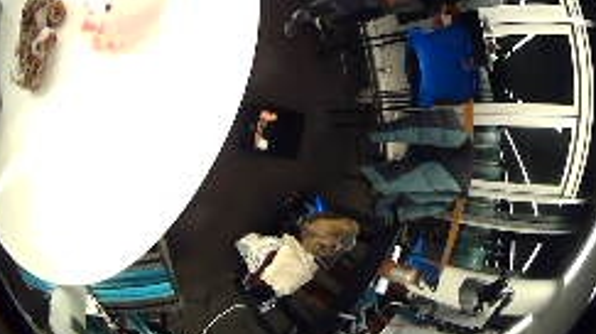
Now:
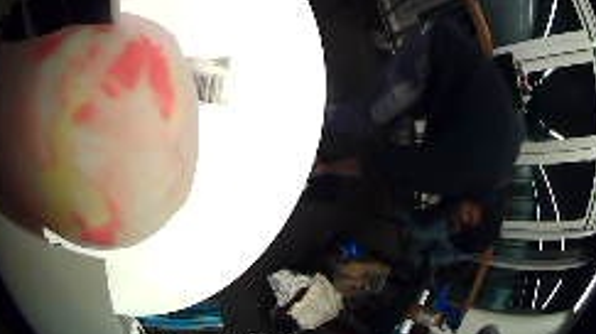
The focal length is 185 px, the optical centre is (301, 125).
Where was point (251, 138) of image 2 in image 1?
[164, 62]
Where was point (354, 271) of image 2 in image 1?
[322, 229]
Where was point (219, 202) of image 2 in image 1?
[131, 137]
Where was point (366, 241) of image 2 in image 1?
[329, 198]
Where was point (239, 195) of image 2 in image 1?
[152, 127]
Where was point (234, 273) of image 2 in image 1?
[159, 226]
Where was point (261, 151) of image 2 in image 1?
[176, 75]
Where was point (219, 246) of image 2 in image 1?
[137, 192]
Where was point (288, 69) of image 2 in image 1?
out of view
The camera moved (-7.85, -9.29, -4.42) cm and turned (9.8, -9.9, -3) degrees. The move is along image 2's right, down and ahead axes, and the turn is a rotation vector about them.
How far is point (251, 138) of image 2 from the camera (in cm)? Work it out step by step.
Same point in image 1: (164, 62)
Lens distortion: too large to triangulate
Depth ≈ 34.8 cm
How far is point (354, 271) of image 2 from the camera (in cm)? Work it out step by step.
Same point in image 1: (322, 229)
Lens distortion: too large to triangulate
Depth ≈ 85.1 cm
